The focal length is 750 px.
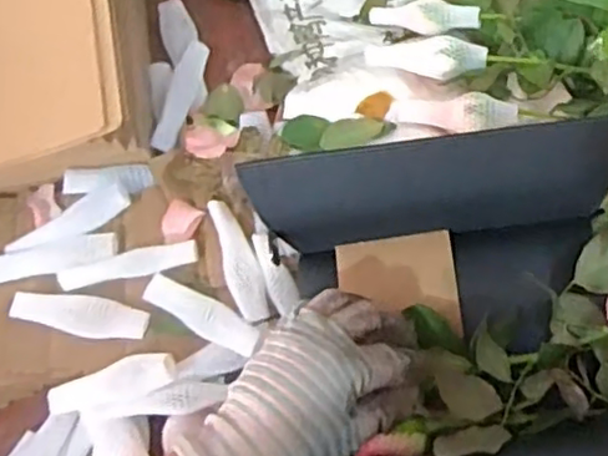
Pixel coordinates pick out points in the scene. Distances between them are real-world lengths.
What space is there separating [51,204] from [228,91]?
0.164m

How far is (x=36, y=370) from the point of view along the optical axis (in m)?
0.628

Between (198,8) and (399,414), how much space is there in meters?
0.421

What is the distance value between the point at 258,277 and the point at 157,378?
3.79 inches

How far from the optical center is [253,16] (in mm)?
698

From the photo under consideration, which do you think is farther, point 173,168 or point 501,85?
point 173,168

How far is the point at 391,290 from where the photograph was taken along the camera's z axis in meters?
0.523

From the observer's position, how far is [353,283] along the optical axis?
53.3 centimetres

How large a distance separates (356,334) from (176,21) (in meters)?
0.357

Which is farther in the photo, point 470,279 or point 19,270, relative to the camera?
point 19,270

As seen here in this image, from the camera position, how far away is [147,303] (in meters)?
0.612

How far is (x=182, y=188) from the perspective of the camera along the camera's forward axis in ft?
2.069

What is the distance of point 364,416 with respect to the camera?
459 millimetres

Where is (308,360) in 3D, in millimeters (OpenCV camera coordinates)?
(5, 73, 447)

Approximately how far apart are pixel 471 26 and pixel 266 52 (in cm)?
19.9

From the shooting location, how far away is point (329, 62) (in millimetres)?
661

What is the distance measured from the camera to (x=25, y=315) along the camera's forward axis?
623 millimetres

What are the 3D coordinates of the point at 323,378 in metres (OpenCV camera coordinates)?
(0.013, 0.082, 0.440)

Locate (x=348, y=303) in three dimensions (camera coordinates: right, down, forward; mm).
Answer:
(29, 45, 481)

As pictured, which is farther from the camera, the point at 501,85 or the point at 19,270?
the point at 19,270

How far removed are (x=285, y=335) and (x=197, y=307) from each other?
15.7 centimetres
